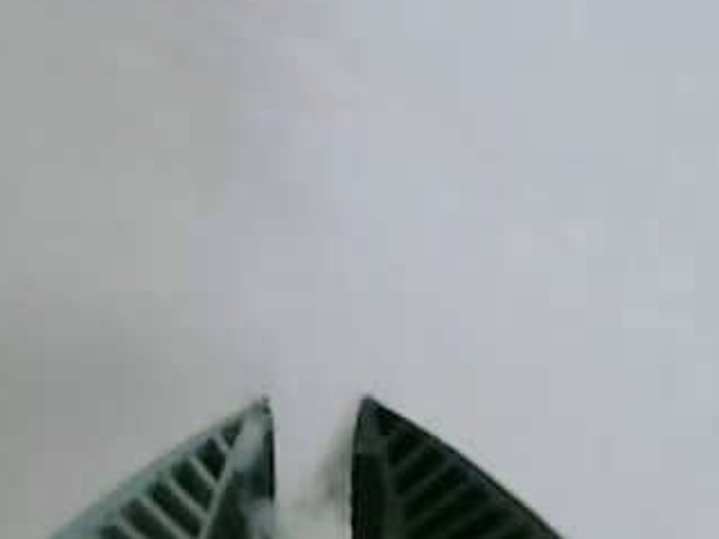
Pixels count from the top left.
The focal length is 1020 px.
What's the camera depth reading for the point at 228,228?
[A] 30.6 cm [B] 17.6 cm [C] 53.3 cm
[B] 17.6 cm

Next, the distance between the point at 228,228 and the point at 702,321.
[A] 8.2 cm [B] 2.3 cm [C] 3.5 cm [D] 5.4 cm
[A] 8.2 cm

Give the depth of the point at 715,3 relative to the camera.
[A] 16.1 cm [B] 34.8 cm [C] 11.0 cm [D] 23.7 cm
[A] 16.1 cm

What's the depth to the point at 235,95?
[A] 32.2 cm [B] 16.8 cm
[B] 16.8 cm

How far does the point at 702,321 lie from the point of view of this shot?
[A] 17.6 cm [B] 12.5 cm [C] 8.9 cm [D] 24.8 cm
[A] 17.6 cm

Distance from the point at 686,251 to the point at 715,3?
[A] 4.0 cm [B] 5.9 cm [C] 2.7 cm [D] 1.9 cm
[A] 4.0 cm

